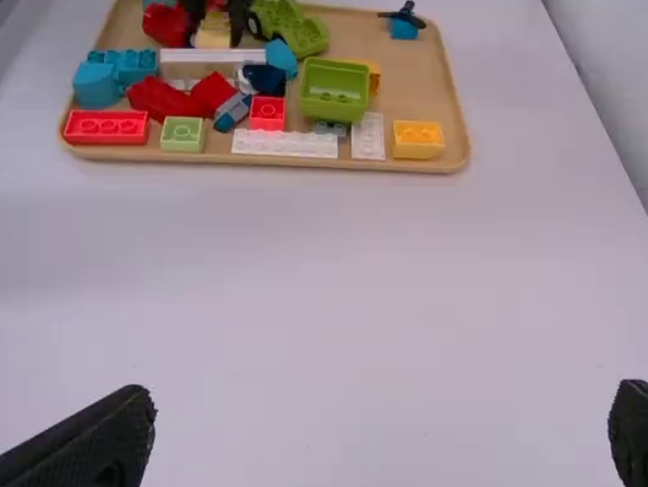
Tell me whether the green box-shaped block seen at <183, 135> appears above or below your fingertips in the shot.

Above

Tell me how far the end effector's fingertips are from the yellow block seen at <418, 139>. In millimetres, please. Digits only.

390

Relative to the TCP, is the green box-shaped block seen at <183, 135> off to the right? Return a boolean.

False

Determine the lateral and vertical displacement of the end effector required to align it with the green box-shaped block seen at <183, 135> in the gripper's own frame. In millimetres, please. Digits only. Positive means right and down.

[-176, 32]

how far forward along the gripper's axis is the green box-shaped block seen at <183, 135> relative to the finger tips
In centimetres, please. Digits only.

34

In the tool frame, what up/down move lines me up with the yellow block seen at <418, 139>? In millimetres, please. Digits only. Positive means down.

48

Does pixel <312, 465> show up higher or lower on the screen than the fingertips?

Lower

